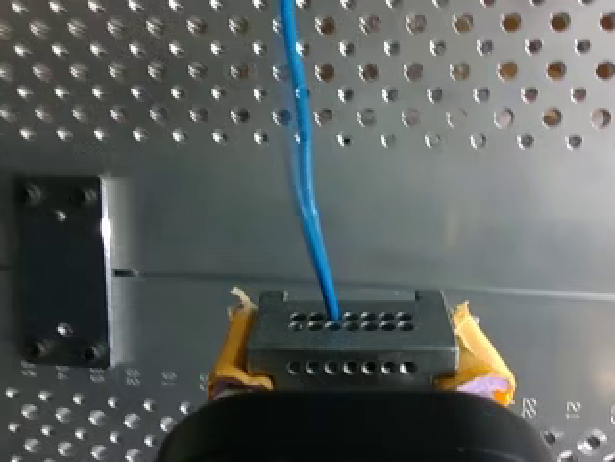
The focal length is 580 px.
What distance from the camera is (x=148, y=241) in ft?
0.97

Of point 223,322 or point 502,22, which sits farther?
point 223,322

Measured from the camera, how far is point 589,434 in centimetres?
26.3

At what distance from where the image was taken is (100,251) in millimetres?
296

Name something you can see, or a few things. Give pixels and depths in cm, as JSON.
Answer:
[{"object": "black plate", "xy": [66, 270], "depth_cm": 30.1}]

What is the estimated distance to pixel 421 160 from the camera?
0.26 m

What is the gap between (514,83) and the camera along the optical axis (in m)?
0.25

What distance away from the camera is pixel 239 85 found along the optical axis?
273mm

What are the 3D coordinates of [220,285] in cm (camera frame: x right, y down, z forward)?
(-4.3, 2.7, 29.0)

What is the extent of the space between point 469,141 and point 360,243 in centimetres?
6.8

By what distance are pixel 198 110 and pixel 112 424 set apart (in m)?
0.17

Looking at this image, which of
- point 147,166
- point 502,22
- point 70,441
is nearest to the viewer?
point 502,22

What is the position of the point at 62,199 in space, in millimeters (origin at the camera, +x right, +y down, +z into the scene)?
(-121, -16, 296)

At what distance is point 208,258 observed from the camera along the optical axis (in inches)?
11.39

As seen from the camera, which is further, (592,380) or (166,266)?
(166,266)

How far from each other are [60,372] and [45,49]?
0.540 feet

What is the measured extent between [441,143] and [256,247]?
0.10 meters

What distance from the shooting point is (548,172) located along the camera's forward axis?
0.822 ft
